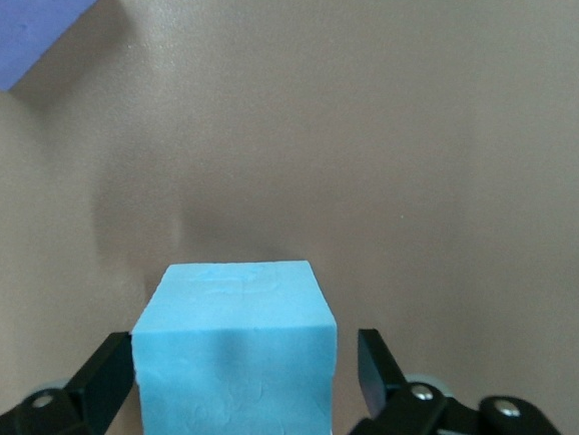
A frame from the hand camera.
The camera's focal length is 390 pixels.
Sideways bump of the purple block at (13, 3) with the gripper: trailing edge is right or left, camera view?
right
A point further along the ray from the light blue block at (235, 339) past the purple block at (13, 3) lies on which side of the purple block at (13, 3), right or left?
left
